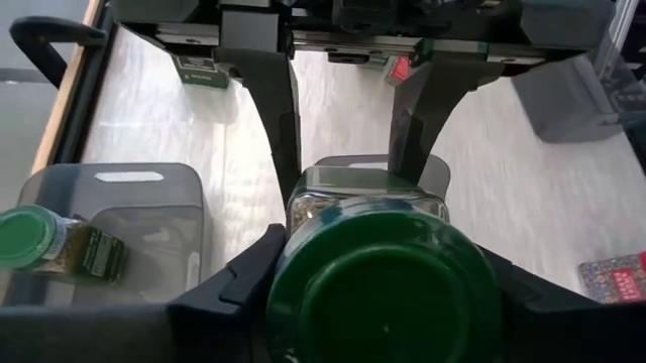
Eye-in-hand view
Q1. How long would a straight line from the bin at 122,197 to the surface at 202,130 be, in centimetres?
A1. Just about 11.8 centimetres.

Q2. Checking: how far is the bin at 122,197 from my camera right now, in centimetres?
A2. Estimated at 32.5 centimetres.

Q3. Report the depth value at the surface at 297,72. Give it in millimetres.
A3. I'd estimate 448 millimetres.

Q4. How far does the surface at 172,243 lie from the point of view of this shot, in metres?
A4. Depth: 0.336 metres.

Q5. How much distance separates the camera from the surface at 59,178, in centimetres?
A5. Roughly 26.9 centimetres from the viewpoint.

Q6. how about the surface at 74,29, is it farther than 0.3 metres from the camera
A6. yes

